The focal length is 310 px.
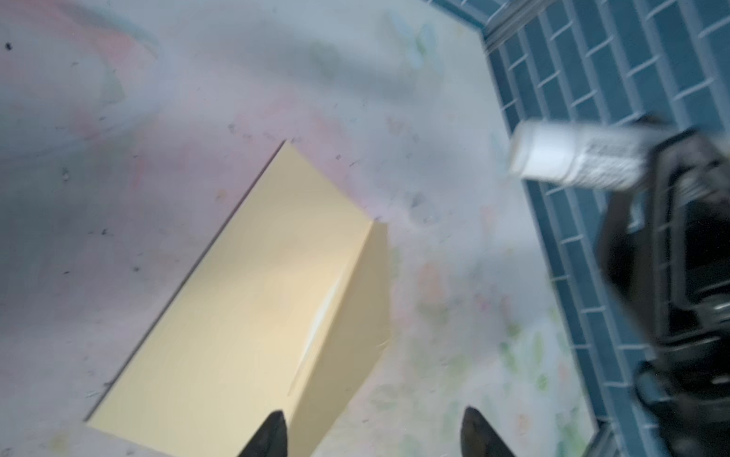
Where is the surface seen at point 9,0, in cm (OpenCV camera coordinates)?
(-21.3, -12.8, 19.9)

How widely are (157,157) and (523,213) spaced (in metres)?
0.530

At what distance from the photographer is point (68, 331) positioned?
0.173m

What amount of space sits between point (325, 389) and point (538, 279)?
0.425m

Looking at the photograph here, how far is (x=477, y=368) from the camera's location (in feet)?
1.210

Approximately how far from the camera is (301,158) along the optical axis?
294 mm

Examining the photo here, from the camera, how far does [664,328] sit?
129 millimetres

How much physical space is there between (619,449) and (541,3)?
760mm

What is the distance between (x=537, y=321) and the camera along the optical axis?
0.483 m

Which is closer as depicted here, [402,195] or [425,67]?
[402,195]

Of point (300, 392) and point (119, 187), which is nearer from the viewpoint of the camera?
point (119, 187)

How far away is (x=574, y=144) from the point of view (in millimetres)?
129

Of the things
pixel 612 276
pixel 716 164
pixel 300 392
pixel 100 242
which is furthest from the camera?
pixel 300 392

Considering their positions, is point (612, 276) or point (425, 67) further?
point (425, 67)

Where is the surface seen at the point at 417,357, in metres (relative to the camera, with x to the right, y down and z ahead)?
(0.054, 0.124, 0.316)

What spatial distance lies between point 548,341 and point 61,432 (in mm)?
561

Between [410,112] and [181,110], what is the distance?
0.877ft

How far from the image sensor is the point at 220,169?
9.73 inches

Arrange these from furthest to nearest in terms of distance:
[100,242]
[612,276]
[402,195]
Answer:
[402,195]
[100,242]
[612,276]

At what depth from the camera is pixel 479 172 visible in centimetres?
48.4

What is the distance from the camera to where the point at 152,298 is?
0.199m

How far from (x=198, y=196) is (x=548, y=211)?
0.609 metres

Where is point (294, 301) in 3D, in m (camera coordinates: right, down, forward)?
(-0.057, 0.055, 0.253)
